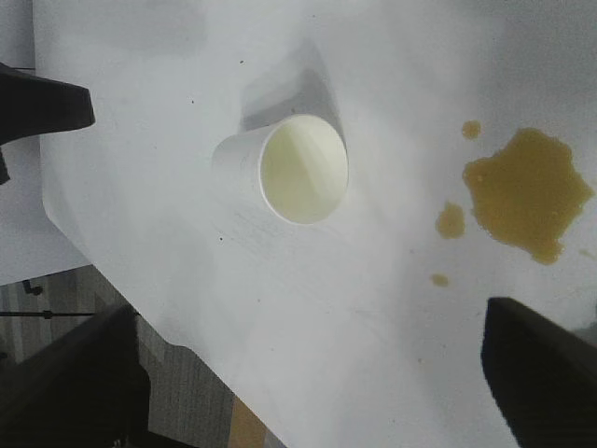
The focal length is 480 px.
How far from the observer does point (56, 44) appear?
56.4cm

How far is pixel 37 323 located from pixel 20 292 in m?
0.217

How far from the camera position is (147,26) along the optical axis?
1.432 ft

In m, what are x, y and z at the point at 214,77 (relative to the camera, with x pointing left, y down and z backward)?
(0.070, -0.108, -0.383)

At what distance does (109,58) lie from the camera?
19.24 inches

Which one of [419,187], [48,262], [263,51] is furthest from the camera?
[48,262]

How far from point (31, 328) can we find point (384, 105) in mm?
3130

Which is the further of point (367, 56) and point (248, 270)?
point (248, 270)

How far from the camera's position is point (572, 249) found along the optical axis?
0.227 m

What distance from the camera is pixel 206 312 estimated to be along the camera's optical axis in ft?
1.441

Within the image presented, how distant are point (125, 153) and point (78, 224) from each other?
15.4cm

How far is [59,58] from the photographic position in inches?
22.24

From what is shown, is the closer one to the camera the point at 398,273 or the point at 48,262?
the point at 398,273

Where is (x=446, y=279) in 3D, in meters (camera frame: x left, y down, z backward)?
(-0.083, 0.038, -0.274)

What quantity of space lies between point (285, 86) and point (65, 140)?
14.79 inches

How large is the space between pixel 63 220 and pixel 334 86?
465 millimetres

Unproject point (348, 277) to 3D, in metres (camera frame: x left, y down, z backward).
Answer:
(-0.032, 0.043, -0.323)

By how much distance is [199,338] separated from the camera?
1.487 ft

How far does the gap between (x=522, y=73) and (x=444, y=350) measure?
15.8cm

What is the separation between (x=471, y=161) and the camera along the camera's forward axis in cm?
25.2

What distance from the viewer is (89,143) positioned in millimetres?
549

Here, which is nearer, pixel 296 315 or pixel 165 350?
pixel 296 315

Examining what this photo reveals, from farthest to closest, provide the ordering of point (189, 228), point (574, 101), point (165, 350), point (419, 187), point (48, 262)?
1. point (165, 350)
2. point (48, 262)
3. point (189, 228)
4. point (419, 187)
5. point (574, 101)
